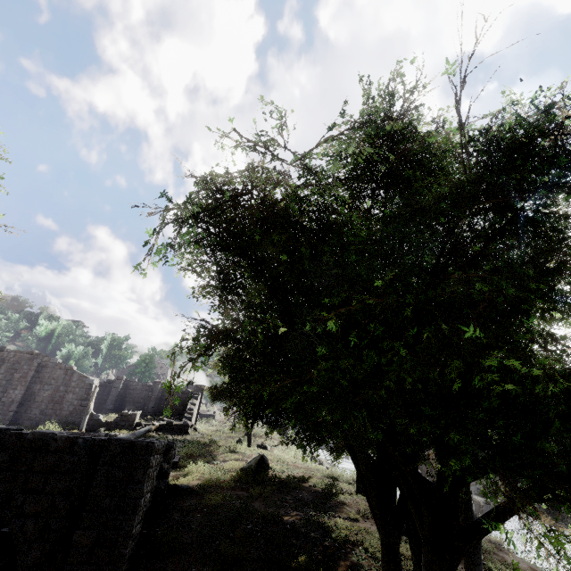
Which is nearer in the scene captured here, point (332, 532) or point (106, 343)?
point (332, 532)

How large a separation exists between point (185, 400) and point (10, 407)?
53.3 feet

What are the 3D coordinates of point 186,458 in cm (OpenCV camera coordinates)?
(-635, 1112, 1839)

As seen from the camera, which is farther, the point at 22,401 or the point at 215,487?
the point at 22,401

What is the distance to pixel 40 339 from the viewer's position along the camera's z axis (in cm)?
6066

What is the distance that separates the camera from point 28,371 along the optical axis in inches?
981

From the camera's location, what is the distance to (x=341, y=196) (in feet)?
10.5

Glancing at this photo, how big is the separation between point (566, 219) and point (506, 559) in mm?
12707

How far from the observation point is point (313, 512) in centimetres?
1105

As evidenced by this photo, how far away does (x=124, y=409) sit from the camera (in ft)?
106

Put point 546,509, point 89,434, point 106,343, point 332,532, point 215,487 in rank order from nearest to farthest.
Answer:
1. point 332,532
2. point 215,487
3. point 89,434
4. point 546,509
5. point 106,343

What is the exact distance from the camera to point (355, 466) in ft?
16.8

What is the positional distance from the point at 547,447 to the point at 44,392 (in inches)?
1310

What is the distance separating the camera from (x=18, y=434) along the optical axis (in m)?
7.97

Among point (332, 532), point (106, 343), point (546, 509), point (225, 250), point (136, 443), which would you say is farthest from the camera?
point (106, 343)

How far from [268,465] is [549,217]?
16.3 metres

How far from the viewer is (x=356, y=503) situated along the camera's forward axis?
43.0ft

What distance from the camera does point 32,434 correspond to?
8016 mm

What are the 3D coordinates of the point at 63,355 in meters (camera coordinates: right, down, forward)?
(-38.56, 12.18, 49.66)

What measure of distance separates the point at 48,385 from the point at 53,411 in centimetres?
231

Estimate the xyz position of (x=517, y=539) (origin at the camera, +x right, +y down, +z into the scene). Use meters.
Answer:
(24.32, 26.56, 29.88)

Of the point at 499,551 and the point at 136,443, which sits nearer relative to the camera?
the point at 136,443

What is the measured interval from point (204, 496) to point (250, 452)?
875 cm
